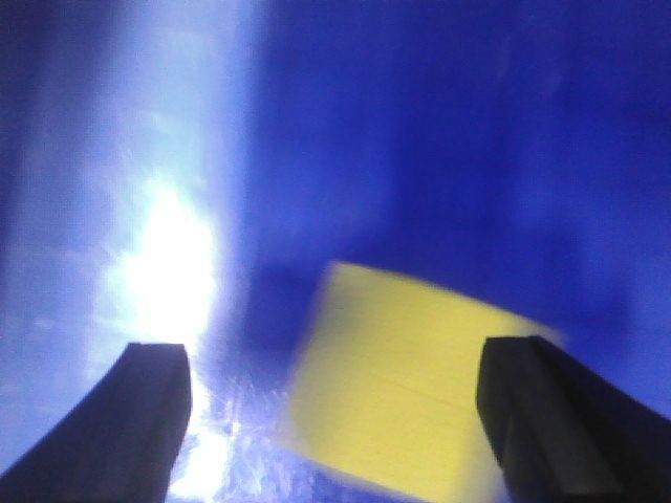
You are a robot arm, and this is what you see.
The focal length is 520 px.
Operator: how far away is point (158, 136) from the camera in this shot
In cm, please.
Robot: 20
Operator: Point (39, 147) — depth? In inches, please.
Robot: 8
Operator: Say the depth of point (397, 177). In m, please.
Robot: 0.20
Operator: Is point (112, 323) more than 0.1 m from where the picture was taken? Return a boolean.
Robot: true
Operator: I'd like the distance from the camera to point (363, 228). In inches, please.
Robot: 8
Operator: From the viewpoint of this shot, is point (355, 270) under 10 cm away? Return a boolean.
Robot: false
